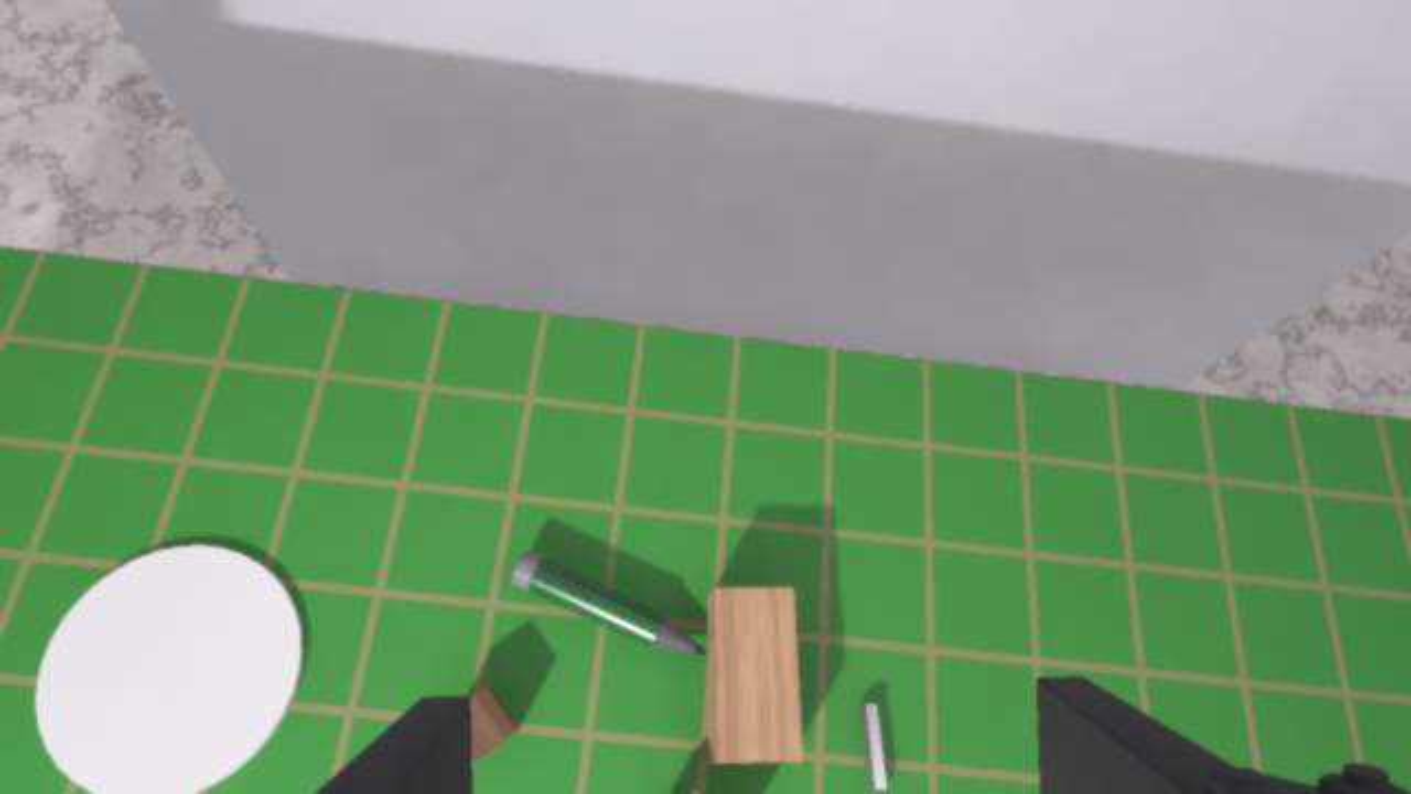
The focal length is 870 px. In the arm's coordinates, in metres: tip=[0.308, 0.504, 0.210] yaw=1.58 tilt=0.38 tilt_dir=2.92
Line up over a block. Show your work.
Block: at (752, 678)
Spot straight below the gripper: (676, 759)
Gap right in the picture ≈ 0.030 m
Gap up in the picture ≈ 0.030 m
Picture right, in the arm's axes = (cos(yaw), sin(yaw)) = (cos(1.58), sin(1.58)) = (-0.009, 1.000)
Picture up, in the arm's axes = (-sin(yaw), cos(yaw)) = (-1.000, -0.009)
Move = gap right × picture right + gap up × picture up = 0.030 × (-0.009, 1.000) + 0.030 × (-1.000, -0.009) = (-0.030, 0.030) m
New position = tip + move = (0.308, 0.504) + (-0.030, 0.030) = (0.278, 0.534) m
Distance to move = √((-0.030)² + 0.030²) = 0.042 m
Lined up before the move (within 0.02 m)? 0.042 ≥ 0.02, so no
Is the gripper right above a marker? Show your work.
Marker: at (600, 605)
Spot straight below the gripper: (676, 759)
Gap right in the picture ≈ -0.031 m
Gap up in the picture ≈ 0.062 m
Picture right, in the arm's axes = (cos(yaw), sin(yaw)) = (cos(1.58), sin(1.58)) = (-0.009, 1.000)
Picture up, in the arm's axes = (-sin(yaw), cos(yaw)) = (-1.000, -0.009)
Move = gap right × picture right + gap up × picture up = -0.031 × (-0.009, 1.000) + 0.062 × (-1.000, -0.009) = (-0.062, -0.032) m
New position = tip + move = (0.308, 0.504) + (-0.062, -0.032) = (0.246, 0.472) m
Distance to move = √((-0.062)² + (-0.032)²) = 0.070 m
Lined up (within 0.02 m)? 0.070 ≥ 0.02, so no
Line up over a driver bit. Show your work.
Driver bit: at (874, 746)
Spot straight below the gripper: (676, 759)
Gap right in the picture ≈ 0.084 m
Gap up in the picture ≈ 0.002 m
Picture right, in the arm's axes = (cos(yaw), sin(yaw)) = (cos(1.58), sin(1.58)) = (-0.009, 1.000)
Picture up, in the arm's axes = (-sin(yaw), cos(yaw)) = (-1.000, -0.009)
Move = gap right × picture right + gap up × picture up = 0.084 × (-0.009, 1.000) + 0.002 × (-1.000, -0.009) = (-0.003, 0.084) m
New position = tip + move = (0.308, 0.504) + (-0.003, 0.084) = (0.305, 0.588) m
Distance to move = √((-0.003)² + 0.084²) = 0.084 m
Lined up before the move (within 0.02 m)? 0.084 ≥ 0.02, so no
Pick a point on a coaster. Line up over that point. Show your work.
Coaster: at (170, 673)
Spot straight below the gripper: (676, 759)
Gap right in the picture ≈ -0.208 m
Gap up in the picture ≈ 0.039 m
Picture right, in the arm's axes = (cos(yaw), sin(yaw)) = (cos(1.58), sin(1.58)) = (-0.009, 1.000)
Picture up, in the arm's axes = (-sin(yaw), cos(yaw)) = (-1.000, -0.009)
Move = gap right × picture right + gap up × picture up = -0.208 × (-0.009, 1.000) + 0.039 × (-1.000, -0.009) = (-0.037, -0.208) m
New position = tip + move = (0.308, 0.504) + (-0.037, -0.208) = (0.271, 0.296) m
Distance to move = √((-0.037)² + (-0.208)²) = 0.211 m
Lined up before the move (within 0.02 m)? 0.211 ≥ 0.02, so no
